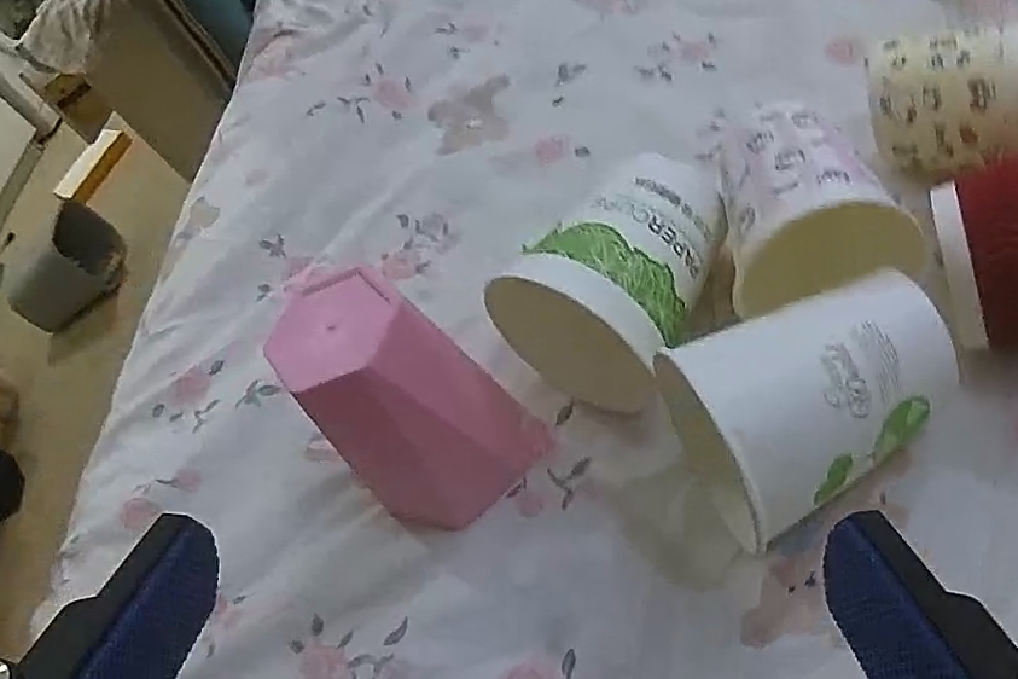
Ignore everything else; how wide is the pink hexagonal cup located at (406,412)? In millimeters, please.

55 millimeters.

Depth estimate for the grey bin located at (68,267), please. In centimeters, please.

133.9 centimeters.

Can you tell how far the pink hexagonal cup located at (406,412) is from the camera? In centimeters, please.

23.4 centimeters.

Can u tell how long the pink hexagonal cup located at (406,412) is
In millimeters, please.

108 millimeters.

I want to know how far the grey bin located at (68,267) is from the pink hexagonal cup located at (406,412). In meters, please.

1.431 meters.

